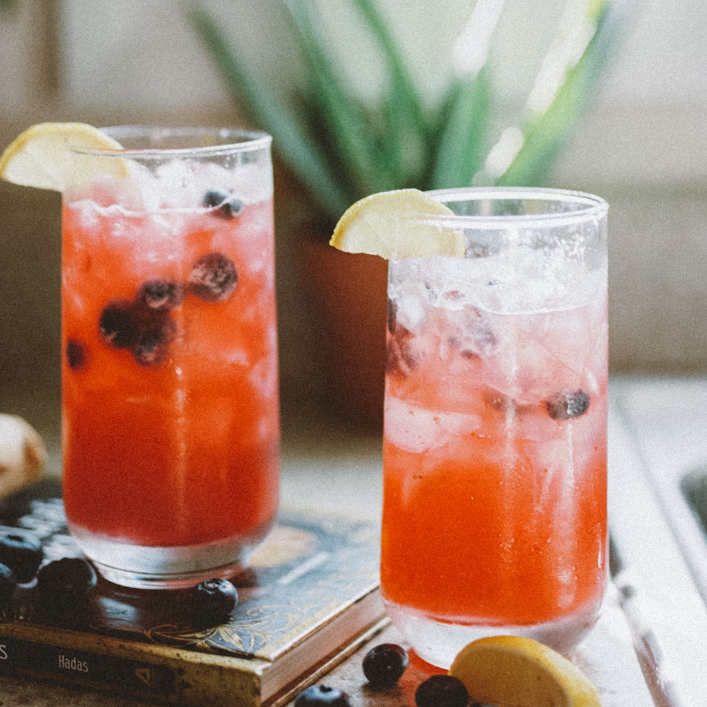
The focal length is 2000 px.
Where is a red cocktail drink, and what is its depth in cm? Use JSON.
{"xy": [498, 427], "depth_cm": 62.9}
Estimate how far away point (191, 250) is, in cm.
67.4
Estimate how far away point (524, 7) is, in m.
0.98
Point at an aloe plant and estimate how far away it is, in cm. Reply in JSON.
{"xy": [402, 115], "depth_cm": 92.7}
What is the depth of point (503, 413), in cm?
62.9
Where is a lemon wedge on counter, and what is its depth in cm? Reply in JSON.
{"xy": [529, 682], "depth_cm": 61.5}
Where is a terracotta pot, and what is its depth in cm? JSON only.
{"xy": [350, 326], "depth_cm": 89.3}
